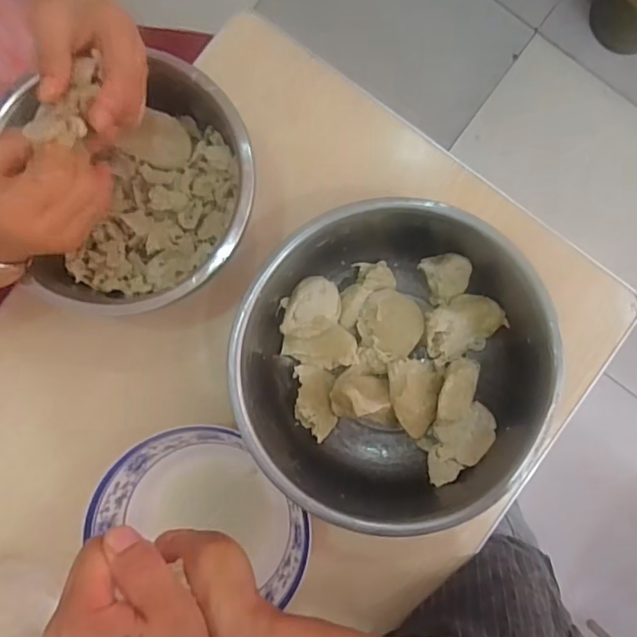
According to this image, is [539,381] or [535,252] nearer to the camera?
[539,381]

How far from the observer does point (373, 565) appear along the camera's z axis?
549mm

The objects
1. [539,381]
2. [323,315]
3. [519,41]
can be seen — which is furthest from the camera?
[519,41]

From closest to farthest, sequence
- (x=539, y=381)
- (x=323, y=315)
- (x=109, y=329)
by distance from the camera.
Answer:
(x=539, y=381) < (x=323, y=315) < (x=109, y=329)

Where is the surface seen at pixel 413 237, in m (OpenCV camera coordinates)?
(0.097, -0.083, 0.528)

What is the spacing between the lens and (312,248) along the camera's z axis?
19.11 inches

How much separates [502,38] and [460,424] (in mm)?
1094

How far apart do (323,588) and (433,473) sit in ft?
0.568

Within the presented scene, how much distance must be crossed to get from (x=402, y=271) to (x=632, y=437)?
1069 mm

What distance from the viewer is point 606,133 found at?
122.5 cm

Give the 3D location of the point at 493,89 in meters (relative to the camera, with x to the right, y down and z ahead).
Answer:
(0.441, -0.576, 1.273)

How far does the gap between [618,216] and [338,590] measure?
1167mm

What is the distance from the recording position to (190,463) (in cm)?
54.0

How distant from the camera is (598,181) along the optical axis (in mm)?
1264

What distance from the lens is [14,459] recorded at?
1.933ft

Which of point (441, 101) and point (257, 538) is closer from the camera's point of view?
point (257, 538)

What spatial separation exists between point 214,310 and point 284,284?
106 mm

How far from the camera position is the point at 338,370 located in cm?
53.9

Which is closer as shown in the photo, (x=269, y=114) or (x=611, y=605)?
(x=269, y=114)

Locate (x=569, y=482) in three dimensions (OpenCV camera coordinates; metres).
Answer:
(0.660, 0.431, 1.311)

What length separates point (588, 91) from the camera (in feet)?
3.972

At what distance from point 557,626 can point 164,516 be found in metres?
0.389

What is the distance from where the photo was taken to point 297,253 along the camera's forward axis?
1.562 feet
